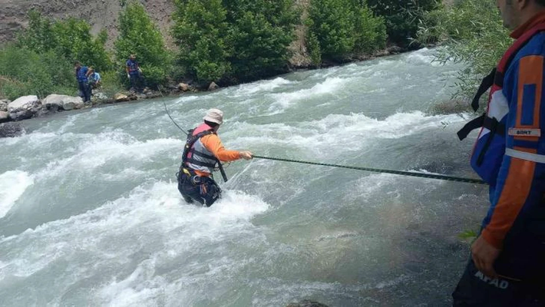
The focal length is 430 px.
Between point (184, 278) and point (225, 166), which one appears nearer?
point (184, 278)

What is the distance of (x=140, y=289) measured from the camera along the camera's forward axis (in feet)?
15.6

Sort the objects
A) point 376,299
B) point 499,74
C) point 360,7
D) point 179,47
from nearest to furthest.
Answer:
1. point 499,74
2. point 376,299
3. point 179,47
4. point 360,7

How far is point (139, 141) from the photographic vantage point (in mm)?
11070

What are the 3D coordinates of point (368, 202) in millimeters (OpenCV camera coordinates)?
(1387, 706, 6156)

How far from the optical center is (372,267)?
4.60 meters

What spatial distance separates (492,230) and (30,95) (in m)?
19.5

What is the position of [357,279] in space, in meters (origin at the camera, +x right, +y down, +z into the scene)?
(0.87, 1.30, 4.41)

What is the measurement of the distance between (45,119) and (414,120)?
1308 centimetres

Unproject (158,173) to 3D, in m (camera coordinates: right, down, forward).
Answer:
(-2.23, 0.39, 8.36)

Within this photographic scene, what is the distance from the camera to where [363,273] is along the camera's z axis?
177 inches

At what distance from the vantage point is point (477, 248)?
176 cm

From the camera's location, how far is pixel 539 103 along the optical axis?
154 centimetres

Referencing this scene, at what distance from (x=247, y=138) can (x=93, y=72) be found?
12056 mm

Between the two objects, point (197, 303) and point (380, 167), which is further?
point (380, 167)

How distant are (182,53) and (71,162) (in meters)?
11.5

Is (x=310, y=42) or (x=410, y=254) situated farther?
(x=310, y=42)

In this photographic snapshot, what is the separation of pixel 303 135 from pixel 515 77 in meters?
8.15

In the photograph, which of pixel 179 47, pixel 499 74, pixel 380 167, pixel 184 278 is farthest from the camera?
pixel 179 47

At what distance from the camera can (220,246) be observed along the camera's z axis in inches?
216

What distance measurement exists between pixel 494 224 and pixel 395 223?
3937 millimetres

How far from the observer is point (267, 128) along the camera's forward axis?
1057cm

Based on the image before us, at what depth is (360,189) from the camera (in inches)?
261
